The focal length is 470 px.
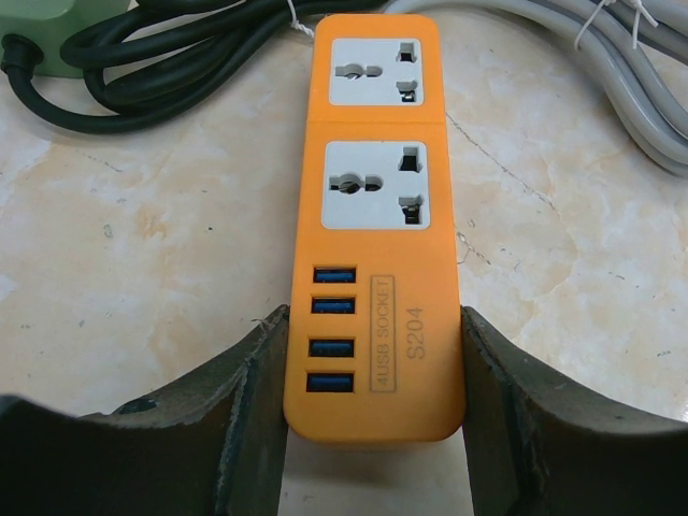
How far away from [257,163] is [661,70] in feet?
0.67

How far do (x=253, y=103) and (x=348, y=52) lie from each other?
50mm

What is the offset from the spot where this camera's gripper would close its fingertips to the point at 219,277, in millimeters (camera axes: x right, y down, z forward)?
(-55, -12, 21)

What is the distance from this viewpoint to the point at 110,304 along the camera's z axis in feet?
0.54

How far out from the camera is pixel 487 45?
223 millimetres

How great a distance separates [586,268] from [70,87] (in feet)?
0.74

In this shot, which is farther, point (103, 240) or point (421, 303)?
point (103, 240)

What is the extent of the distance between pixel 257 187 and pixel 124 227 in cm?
5.1

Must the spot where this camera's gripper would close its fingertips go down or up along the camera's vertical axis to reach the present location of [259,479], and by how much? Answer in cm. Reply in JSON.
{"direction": "down", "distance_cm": 2.8}

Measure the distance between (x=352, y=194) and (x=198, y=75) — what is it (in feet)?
0.29

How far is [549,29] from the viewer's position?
0.23 meters

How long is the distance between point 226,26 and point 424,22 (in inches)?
3.19

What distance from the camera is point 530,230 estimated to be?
182 mm

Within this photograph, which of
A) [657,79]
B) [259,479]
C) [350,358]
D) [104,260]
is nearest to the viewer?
[259,479]

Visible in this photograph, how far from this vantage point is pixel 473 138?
0.655 ft

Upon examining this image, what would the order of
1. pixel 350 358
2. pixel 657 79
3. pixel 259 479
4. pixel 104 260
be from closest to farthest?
pixel 259 479, pixel 350 358, pixel 104 260, pixel 657 79

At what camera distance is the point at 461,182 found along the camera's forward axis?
19.0 cm

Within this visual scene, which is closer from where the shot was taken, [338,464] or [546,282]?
[338,464]

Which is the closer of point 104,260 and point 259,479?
point 259,479

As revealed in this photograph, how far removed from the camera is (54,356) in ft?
0.52

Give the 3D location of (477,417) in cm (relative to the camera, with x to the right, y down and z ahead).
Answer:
(3.4, 4.0, 11.5)

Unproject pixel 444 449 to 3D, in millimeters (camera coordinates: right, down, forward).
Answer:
(33, 62, 148)

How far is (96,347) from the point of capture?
0.520 feet

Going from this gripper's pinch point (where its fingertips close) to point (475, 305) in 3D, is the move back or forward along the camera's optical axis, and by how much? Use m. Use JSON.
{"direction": "forward", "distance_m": 0.020}

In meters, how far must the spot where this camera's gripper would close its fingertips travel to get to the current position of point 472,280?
0.05

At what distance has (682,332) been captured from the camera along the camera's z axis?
166 mm

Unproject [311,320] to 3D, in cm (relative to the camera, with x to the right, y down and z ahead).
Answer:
(-0.9, 1.8, 13.1)
